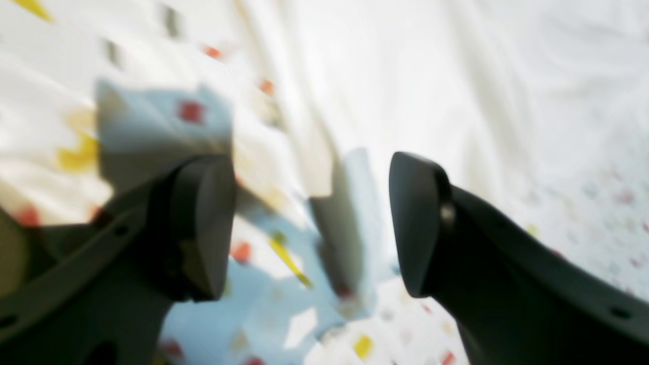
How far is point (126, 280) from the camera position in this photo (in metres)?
0.069

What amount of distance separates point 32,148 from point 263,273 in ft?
0.281

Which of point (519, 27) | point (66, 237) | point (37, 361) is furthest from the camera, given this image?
point (519, 27)

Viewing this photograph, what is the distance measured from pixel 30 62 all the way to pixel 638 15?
38.8 cm

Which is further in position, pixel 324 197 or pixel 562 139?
pixel 562 139

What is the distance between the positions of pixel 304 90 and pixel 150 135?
5.9cm

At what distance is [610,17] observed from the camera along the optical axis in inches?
10.08

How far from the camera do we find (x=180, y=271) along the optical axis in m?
0.079

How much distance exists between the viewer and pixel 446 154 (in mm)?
185

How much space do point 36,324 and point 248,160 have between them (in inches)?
3.31

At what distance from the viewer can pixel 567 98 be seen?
0.794 ft

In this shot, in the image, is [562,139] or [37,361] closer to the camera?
[37,361]

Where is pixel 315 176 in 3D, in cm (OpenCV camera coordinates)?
(-0.4, -0.2, 14.2)

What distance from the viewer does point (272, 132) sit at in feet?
0.426

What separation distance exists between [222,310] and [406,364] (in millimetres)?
116

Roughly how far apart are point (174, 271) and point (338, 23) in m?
0.113

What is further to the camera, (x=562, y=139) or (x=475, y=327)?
(x=562, y=139)

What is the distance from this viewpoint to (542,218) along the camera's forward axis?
0.246 m

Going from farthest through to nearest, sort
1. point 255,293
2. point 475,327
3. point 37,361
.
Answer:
point 255,293
point 475,327
point 37,361

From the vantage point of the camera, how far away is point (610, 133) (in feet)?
0.907

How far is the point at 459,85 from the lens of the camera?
0.186 m

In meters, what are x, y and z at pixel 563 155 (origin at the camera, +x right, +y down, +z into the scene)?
(0.168, -0.019, 0.249)

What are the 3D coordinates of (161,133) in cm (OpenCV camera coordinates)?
(-5.3, -1.6, 10.9)
